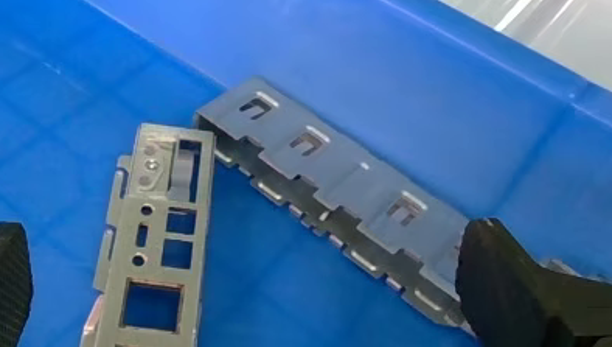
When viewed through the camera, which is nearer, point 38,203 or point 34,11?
point 38,203

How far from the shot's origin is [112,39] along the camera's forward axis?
0.912 ft

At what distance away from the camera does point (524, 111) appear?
0.692ft

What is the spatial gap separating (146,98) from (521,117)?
134 mm

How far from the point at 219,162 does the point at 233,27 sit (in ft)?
0.172

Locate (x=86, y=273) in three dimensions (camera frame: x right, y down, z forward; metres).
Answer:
(-0.070, 0.032, 0.207)

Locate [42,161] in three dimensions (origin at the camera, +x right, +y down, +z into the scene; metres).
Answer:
(-0.094, -0.005, 0.231)

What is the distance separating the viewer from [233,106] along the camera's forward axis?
24.4 cm

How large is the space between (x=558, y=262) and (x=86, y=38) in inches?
7.74

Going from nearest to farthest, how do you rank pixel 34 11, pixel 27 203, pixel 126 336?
pixel 126 336 → pixel 27 203 → pixel 34 11

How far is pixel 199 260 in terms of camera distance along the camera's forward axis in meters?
0.188

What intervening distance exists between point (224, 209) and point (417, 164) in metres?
0.068

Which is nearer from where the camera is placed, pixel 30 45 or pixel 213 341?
pixel 213 341

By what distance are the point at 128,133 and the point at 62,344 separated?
0.087m

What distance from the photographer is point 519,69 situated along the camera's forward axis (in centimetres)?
20.7

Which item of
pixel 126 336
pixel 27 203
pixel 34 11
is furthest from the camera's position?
pixel 34 11

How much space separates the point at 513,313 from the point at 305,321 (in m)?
0.085

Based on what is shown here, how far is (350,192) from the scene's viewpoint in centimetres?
22.9

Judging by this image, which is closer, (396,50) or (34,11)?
(396,50)

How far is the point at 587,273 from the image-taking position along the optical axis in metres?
0.225

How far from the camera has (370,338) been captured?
0.212 m

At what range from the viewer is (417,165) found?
24.2 cm

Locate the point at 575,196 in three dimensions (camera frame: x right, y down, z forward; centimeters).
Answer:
(7.9, 0.7, 21.5)
